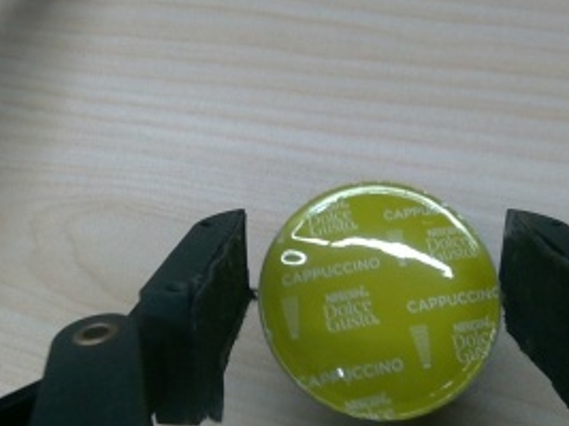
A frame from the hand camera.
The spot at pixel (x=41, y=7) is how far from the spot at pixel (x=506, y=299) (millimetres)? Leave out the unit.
217
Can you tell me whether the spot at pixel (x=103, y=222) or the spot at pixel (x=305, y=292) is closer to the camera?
spot at pixel (x=305, y=292)
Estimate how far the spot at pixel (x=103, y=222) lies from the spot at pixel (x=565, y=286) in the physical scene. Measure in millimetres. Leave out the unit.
138
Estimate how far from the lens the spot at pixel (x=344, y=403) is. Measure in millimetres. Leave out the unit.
82
